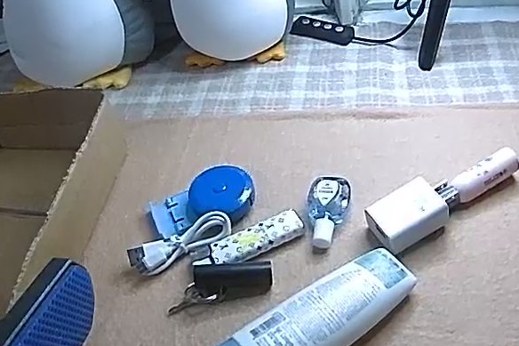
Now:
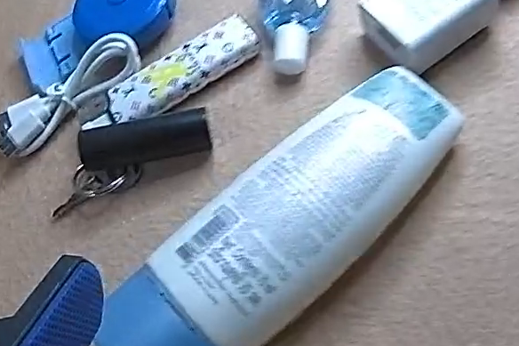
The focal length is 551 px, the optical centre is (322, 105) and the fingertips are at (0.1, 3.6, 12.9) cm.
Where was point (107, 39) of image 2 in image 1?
[212, 214]
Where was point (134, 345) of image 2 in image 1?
out of view
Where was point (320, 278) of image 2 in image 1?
out of view
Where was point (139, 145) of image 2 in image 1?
[227, 277]
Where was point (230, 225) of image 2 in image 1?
[280, 321]
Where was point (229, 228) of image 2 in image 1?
[279, 322]
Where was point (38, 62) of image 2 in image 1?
[161, 219]
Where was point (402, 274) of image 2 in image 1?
out of view
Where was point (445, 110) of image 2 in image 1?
[405, 274]
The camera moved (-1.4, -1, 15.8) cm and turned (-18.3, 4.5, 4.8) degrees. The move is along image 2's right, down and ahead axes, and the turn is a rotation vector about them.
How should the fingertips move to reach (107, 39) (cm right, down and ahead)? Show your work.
Same point in image 1: (212, 214)
Lens distortion: too large to triangulate
Estimated depth: about 21.9 cm
Right of the camera: about -9.1 cm
Down from the camera: about -2.8 cm
Offset = (right, down, depth) - fingertips = (-9.1, -2.8, 21.9) - (0.1, 3.6, 12.9) = (-9.2, -6.4, 9.0) cm
Between the fingers? no
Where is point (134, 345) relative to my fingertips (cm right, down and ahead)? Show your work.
Same point in image 1: out of view, so can't triangulate
Estimated depth: about 14.5 cm
Right of the camera: about -5.6 cm
Down from the camera: about 7.1 cm
Offset = (right, down, depth) - fingertips = (-5.6, 7.1, 14.5) - (0.1, 3.6, 12.9) = (-5.7, 3.5, 1.6) cm
Between the fingers? no
